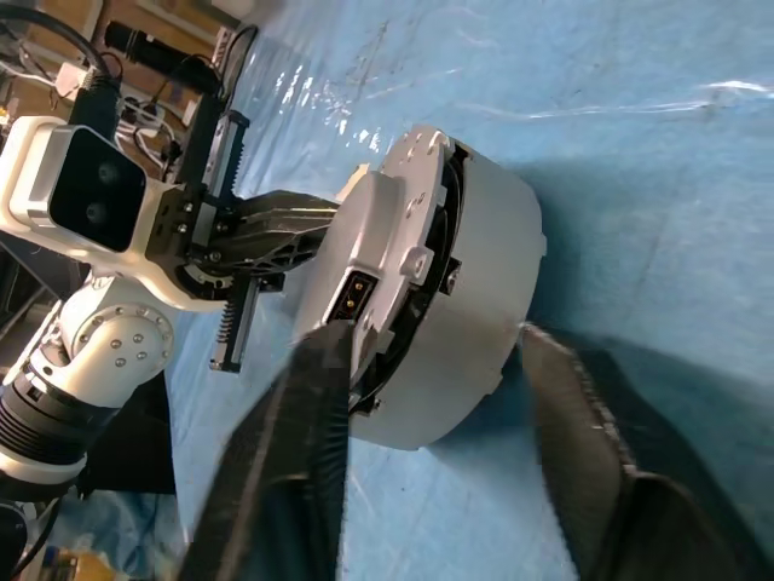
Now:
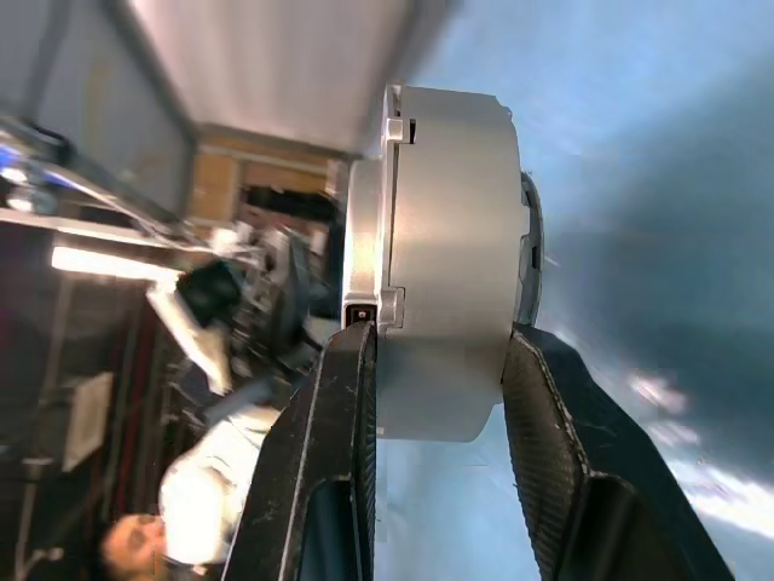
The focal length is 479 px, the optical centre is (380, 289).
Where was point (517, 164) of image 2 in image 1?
moved
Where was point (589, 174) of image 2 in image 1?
[467, 62]
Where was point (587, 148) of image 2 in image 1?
[471, 38]
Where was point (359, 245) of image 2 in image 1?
moved
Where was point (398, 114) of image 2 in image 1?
moved
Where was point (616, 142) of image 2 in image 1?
[496, 34]
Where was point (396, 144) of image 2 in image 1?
moved
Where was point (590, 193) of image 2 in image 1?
[464, 78]
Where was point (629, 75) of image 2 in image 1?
out of view
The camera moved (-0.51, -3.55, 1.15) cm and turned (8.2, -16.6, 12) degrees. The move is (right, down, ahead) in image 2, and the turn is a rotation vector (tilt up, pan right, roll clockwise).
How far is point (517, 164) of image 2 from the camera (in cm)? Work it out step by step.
In image 1: it moved, so can't triangulate
Depth by eye ~ 9.3 cm
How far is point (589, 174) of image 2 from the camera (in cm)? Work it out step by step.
In image 1: (467, 62)
Lens distortion: small
With the camera's turn undone = (467, 62) rotated by (-8.2, 16.6, -12) degrees = (566, 98)
Disparity in y = 98 - 174 = -76 px
Pixels from centre = 98 - 289 = -191 px
Depth = (focal length * move down - pixels from centre * move ahead) / disparity = (479 * (-3.55) - (-191) * 1.15) / (-76) = (-1700.45 - (-219.65)) / (-76) = -1480.8 / (-76) = 19.5 cm
